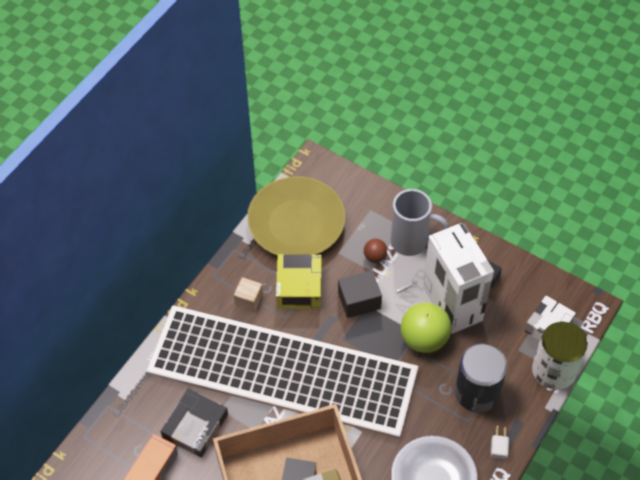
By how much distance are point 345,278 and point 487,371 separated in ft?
1.014

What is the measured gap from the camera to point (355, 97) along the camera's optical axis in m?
3.253

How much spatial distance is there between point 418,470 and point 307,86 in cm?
160.4

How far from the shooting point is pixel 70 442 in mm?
1927

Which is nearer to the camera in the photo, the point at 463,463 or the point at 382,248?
the point at 463,463

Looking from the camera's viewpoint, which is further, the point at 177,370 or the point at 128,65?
the point at 177,370

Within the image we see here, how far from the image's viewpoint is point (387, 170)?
10.236 feet

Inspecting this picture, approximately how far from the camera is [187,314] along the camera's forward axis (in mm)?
2033

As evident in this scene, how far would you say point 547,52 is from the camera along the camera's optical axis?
333.5 centimetres

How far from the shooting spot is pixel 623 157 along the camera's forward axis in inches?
123.48

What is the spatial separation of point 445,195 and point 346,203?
0.943m

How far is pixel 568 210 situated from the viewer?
304.7cm

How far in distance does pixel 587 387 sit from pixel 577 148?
69.9cm

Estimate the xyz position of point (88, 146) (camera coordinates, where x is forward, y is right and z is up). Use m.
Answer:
(1.855, -0.361, 0.146)

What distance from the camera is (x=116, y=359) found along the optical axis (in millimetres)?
2329

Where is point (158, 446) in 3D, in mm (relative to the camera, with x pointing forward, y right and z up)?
(1883, -256, -327)

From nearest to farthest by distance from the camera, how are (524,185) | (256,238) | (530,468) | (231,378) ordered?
1. (231,378)
2. (256,238)
3. (530,468)
4. (524,185)

